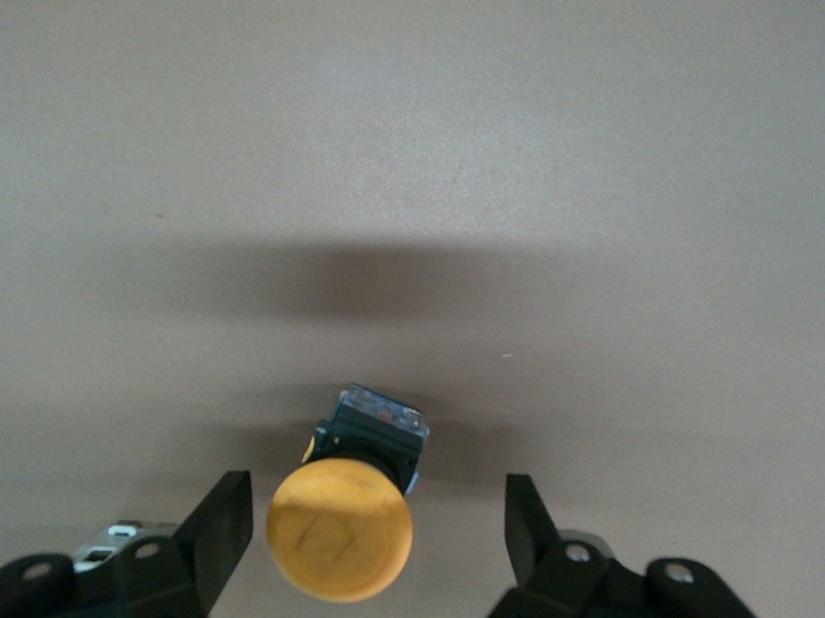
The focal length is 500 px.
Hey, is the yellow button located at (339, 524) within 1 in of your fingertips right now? nope
